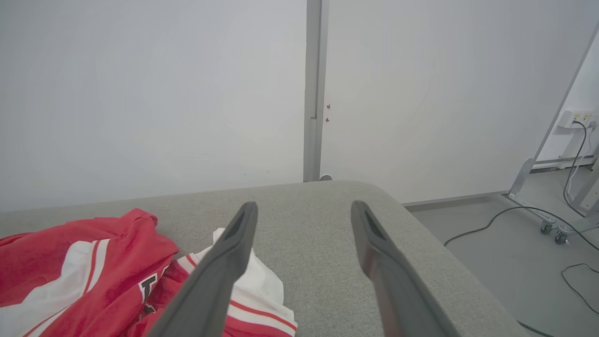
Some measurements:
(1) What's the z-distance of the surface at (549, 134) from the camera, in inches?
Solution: Approximately 33.7in.
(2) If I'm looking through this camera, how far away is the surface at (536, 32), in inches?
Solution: I'd estimate 25.7in.
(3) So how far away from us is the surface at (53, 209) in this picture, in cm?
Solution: It's roughly 39.2cm from the lens.
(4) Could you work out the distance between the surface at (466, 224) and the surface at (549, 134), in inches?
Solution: Roughly 19.5in.
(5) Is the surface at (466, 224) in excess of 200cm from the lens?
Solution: no
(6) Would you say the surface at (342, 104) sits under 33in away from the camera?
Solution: yes
